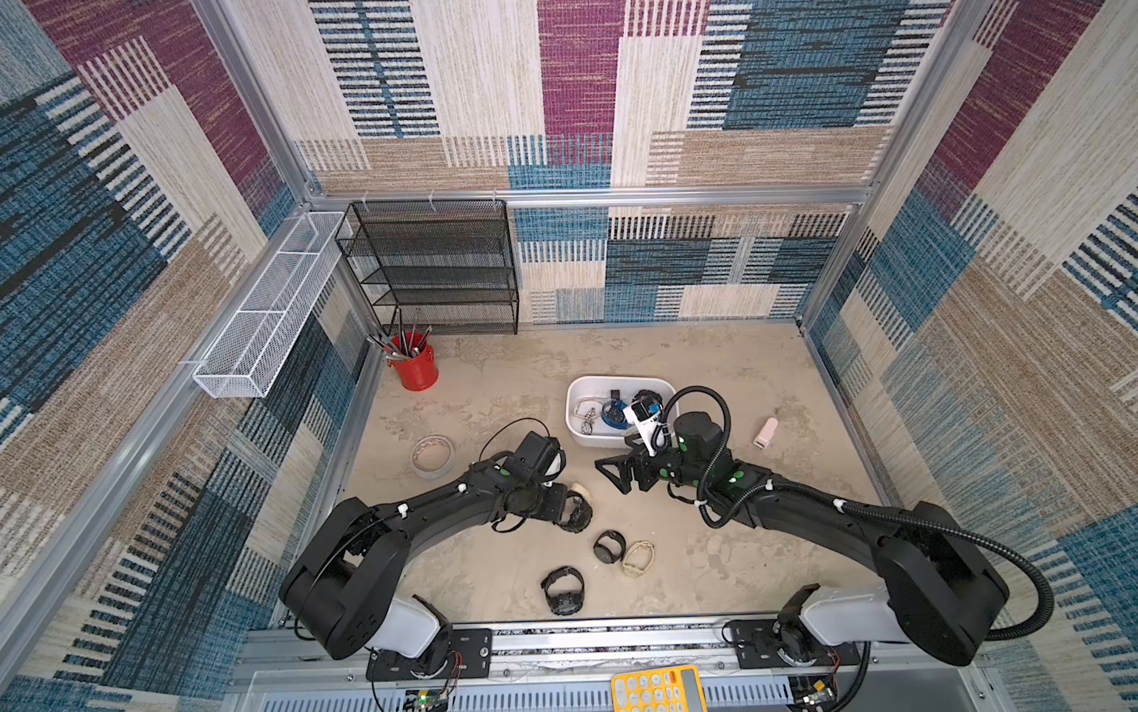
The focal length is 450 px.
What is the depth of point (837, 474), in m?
0.96
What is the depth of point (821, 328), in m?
1.21
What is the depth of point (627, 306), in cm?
123.1
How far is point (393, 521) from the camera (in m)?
0.48
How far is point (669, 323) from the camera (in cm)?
127.5
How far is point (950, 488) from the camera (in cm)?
80.2
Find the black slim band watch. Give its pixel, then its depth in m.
(610, 547), 0.856 m
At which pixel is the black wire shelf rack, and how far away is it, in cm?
(463, 277), 115.5 cm
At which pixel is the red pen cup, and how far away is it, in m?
(418, 372), 1.096 m
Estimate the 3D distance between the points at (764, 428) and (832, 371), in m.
0.33
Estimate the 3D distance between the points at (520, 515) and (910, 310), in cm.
84.4
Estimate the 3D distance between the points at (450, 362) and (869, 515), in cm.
95.1
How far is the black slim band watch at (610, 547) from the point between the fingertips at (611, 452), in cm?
18.6
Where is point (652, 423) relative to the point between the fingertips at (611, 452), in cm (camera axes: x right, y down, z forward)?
6.1, -6.4, -9.2
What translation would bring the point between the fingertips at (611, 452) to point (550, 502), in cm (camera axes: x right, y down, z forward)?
-11.0, 8.1, -4.0
